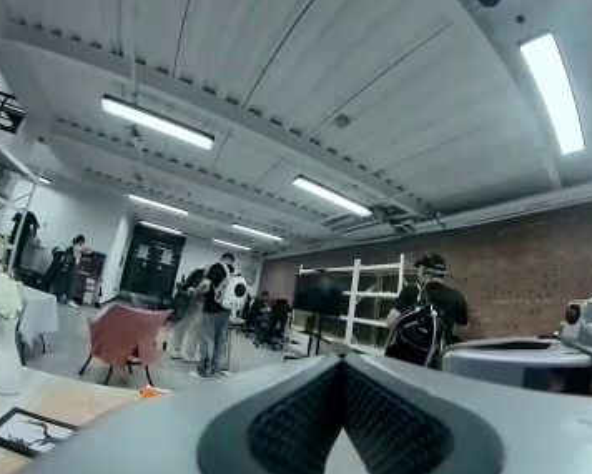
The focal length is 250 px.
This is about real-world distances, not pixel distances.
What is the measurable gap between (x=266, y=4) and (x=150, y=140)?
110.90 inches

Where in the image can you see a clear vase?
(5, 356)

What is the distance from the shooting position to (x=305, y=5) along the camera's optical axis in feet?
4.29

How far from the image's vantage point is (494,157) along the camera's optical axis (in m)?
2.17

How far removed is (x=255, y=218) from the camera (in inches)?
224.63

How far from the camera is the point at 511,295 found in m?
2.43

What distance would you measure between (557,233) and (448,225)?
151.2 centimetres

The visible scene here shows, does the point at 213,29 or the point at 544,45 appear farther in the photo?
the point at 213,29

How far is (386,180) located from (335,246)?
2467 millimetres

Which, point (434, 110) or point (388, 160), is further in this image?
point (388, 160)

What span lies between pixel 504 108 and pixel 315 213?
3792 mm

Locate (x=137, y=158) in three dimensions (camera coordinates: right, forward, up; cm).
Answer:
(-252.8, 365.2, 119.7)

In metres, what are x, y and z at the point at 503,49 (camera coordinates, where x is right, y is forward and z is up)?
(1.345, 1.092, 1.299)

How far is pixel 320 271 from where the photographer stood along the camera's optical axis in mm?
4965

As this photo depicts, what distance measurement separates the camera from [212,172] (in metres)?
4.12

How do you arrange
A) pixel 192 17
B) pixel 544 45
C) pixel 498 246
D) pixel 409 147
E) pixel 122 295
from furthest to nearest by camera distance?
1. pixel 122 295
2. pixel 498 246
3. pixel 409 147
4. pixel 192 17
5. pixel 544 45

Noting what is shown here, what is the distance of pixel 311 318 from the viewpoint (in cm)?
478.2

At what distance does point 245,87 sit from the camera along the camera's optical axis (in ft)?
7.15
